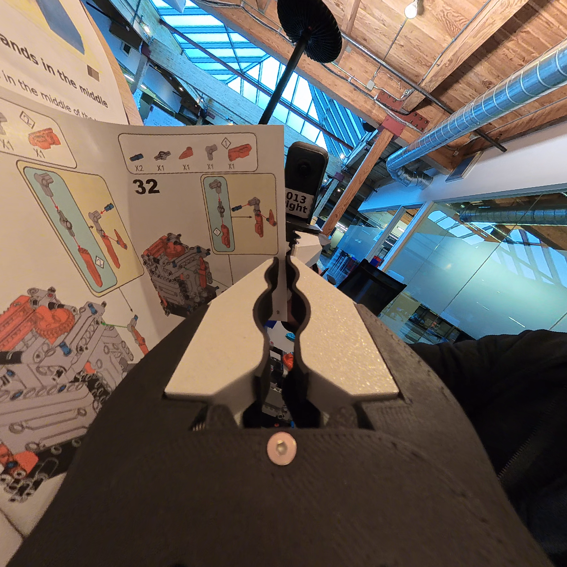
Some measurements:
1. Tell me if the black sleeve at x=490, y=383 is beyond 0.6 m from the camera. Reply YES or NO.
NO
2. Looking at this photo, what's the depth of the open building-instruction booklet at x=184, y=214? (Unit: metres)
0.13 m
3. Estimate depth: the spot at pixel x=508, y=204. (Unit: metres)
2.59 m
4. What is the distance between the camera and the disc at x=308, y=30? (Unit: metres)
1.28 m
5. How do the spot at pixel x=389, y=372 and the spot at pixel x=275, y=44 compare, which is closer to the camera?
The spot at pixel x=389, y=372
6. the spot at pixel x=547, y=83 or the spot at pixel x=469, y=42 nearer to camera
The spot at pixel x=547, y=83
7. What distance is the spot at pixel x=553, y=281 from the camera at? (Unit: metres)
1.84 m
